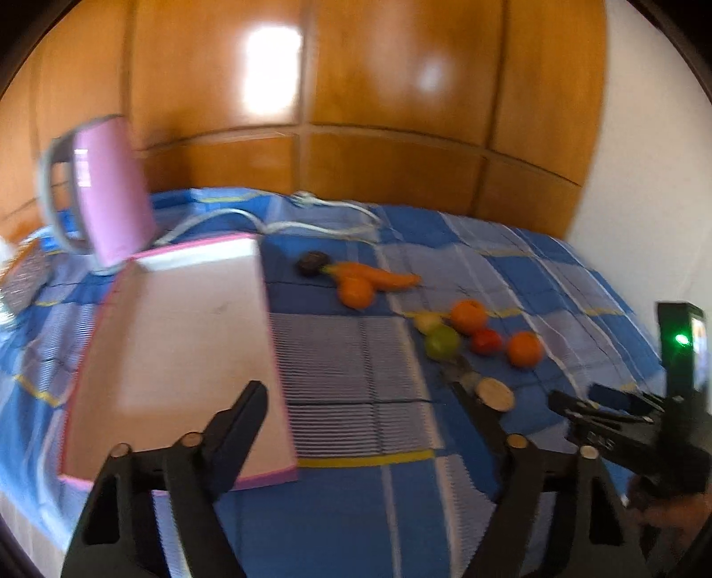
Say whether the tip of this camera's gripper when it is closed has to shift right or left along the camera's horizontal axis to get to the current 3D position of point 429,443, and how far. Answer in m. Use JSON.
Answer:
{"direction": "right", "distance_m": 0.056}

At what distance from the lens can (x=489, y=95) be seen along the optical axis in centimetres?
38.1

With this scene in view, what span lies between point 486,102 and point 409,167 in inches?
9.30

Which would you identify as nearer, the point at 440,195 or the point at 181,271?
the point at 181,271

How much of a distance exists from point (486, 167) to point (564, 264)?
0.27m

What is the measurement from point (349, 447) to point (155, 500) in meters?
0.15

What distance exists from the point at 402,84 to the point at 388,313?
0.43 metres

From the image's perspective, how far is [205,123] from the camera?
1.219 feet

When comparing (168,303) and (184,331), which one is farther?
(168,303)

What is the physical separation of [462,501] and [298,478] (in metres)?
0.11

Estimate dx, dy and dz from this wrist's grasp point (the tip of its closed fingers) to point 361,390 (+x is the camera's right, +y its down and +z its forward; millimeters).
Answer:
(6, 29, 81)

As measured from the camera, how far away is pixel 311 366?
227 millimetres

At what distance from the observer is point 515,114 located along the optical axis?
0.41 meters

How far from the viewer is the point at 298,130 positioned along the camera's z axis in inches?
16.66

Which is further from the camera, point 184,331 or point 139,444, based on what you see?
point 184,331

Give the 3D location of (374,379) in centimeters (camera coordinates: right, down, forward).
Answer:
(1.7, 5.8, 22.3)

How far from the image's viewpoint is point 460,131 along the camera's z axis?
17.35 inches

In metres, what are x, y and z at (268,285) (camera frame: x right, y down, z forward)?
(-0.098, -0.028, 0.305)

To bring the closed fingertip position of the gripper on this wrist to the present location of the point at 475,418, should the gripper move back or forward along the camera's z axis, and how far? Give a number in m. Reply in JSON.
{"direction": "back", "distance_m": 0.049}

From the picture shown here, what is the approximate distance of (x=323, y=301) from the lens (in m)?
0.30

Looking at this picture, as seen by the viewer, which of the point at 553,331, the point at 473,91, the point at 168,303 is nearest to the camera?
the point at 168,303

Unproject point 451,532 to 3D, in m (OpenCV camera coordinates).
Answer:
(0.064, 0.145, 0.125)

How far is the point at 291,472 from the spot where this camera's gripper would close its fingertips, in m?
0.07

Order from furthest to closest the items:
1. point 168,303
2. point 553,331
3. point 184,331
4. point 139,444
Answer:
1. point 553,331
2. point 168,303
3. point 184,331
4. point 139,444

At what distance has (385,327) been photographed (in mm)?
274

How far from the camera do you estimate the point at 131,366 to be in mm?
189

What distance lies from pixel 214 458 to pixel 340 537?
4.67 inches
